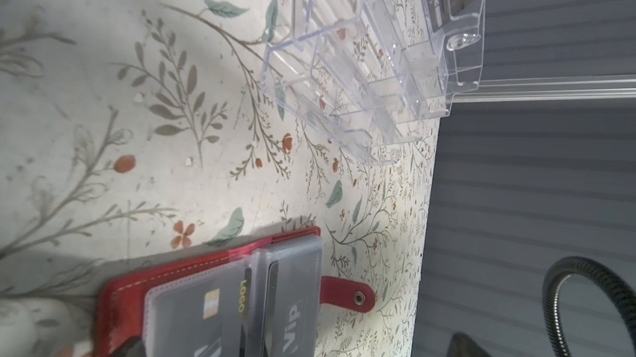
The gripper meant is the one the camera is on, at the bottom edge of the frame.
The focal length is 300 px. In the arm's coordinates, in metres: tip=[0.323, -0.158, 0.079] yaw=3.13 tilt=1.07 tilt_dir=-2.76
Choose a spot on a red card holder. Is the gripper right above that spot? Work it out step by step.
Red card holder: at (123, 296)
Spot straight below the gripper: (186, 305)
Error right in the image ≈ -0.020 m
Error up in the image ≈ 0.011 m
Image right, in the arm's axes = (cos(yaw), sin(yaw)) = (cos(3.13), sin(3.13)) = (-1.000, 0.012)
Image up, in the arm's axes = (-sin(yaw), cos(yaw)) = (-0.012, -1.000)
Move = error right × image right + error up × image up = -0.020 × (-1.000, 0.012) + 0.011 × (-0.012, -1.000) = (0.020, -0.011) m
Target = tip + move = (0.323, -0.158) + (0.020, -0.011) = (0.343, -0.169) m
Distance to move = √(0.020² + (-0.011)²) = 0.023 m
Lined up (within 0.02 m)? 0.023 ≥ 0.02, so no
